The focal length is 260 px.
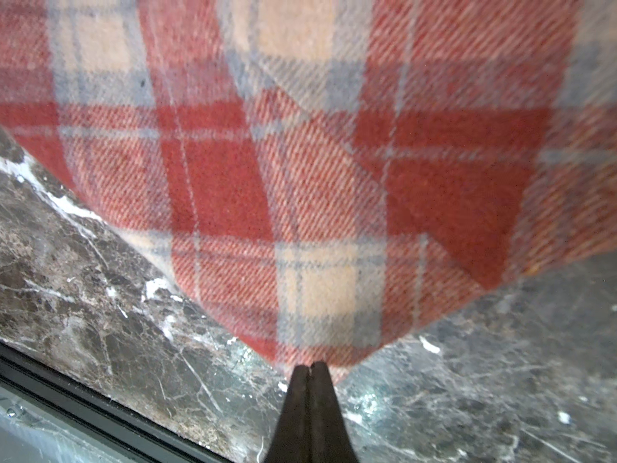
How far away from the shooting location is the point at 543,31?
0.230 feet

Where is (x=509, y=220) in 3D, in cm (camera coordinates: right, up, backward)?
(6.9, 0.4, -8.7)

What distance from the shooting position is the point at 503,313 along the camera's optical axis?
98 millimetres

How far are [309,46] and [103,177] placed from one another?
10.8 cm

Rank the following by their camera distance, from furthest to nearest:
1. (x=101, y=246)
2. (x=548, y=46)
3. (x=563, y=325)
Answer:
(x=101, y=246)
(x=563, y=325)
(x=548, y=46)

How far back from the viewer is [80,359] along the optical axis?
20.4cm

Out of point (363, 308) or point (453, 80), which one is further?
point (363, 308)

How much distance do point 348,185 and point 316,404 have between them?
66mm

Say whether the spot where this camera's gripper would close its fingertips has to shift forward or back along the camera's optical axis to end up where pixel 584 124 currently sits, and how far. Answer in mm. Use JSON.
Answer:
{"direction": "back", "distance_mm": 21}

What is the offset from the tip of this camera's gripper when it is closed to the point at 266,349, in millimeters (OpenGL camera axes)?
(-21, -5, -35)

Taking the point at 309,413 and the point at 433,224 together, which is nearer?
the point at 309,413

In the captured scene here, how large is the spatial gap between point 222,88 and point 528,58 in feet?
0.314

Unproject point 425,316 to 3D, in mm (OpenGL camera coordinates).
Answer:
(48, -33, -106)

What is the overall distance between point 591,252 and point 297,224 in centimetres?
9.9

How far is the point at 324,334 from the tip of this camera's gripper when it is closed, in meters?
0.025

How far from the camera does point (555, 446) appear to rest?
4.28 inches

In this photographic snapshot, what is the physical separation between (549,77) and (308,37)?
71mm

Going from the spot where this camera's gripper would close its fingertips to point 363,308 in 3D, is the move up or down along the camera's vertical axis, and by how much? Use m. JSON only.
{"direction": "up", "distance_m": 0.019}

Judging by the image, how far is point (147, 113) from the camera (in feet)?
0.341

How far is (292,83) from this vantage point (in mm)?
86

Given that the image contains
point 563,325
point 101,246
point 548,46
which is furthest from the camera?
point 101,246

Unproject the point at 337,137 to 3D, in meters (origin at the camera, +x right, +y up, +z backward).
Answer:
(0.010, 0.031, -0.090)

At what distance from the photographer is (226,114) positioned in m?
0.095

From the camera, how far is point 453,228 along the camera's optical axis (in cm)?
9.3

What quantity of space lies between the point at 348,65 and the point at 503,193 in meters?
0.064

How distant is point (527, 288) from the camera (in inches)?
3.65
